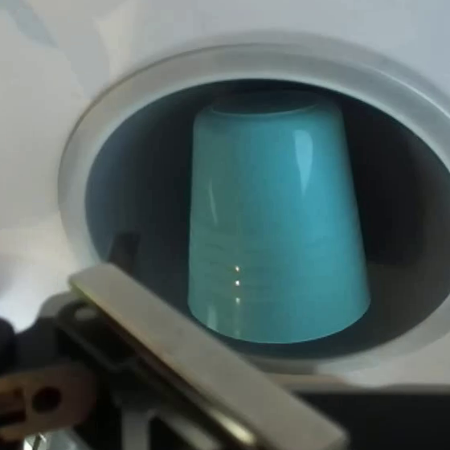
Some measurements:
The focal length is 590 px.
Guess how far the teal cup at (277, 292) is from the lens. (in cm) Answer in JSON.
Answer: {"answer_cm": 22.0}
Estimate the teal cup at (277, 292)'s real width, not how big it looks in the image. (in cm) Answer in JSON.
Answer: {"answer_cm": 6.3}
